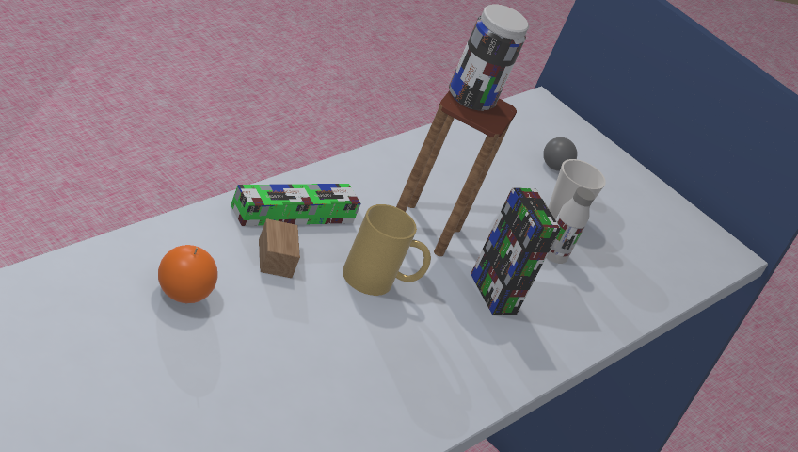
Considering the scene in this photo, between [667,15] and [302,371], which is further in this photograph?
[667,15]

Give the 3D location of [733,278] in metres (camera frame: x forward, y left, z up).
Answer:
(2.539, -0.547, -0.085)

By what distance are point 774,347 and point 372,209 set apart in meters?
1.870

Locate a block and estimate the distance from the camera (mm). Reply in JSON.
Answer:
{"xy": [279, 249], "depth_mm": 2129}

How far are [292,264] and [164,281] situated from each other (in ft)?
0.675

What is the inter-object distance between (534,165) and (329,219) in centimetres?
47.2

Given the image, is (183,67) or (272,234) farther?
(183,67)

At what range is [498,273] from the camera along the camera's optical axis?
223.2 cm

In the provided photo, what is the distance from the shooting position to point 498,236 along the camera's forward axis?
2.235 metres

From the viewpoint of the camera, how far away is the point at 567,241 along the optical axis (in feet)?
7.794

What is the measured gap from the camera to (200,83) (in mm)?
3797

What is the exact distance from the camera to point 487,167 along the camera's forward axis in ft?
7.555

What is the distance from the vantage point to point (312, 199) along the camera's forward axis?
2.246 metres

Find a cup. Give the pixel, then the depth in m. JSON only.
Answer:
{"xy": [573, 181], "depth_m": 2.438}

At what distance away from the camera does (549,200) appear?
8.313 ft

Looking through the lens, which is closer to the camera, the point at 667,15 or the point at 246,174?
the point at 667,15

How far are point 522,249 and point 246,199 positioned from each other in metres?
0.396

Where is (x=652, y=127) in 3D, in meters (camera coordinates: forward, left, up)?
(2.691, -0.439, 0.170)

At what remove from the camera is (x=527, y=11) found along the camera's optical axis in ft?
15.412
